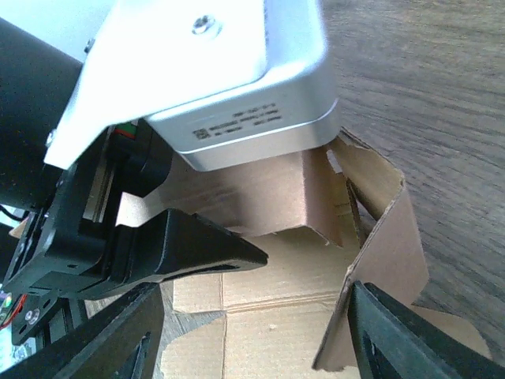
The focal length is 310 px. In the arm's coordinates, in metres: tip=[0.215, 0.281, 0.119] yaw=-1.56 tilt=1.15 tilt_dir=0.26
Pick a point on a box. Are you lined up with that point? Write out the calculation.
Box: at (293, 204)
Spot straight below the gripper: (348, 353)
Offset right in the picture ≈ 0.013 m (measured parallel to the ground, though from here the point appears left of the landing spot)
Offset up in the picture ≈ 0.034 m
Picture right, in the arm's axes = (cos(yaw), sin(yaw)) = (cos(-1.56), sin(-1.56)) = (0.011, -1.000)
Picture up, in the arm's axes = (-sin(yaw), cos(yaw)) = (1.000, 0.011)
Move = offset right × picture right + offset up × picture up = 0.013 × (0.011, -1.000) + 0.034 × (1.000, 0.011) = (0.034, -0.013) m
Target = tip + move = (0.215, 0.281) + (0.034, -0.013) = (0.249, 0.268) m
Length of the move = √(0.034² + (-0.013)²) = 0.036 m
Lined up (within 0.02 m)? 0.036 ≥ 0.02, so no
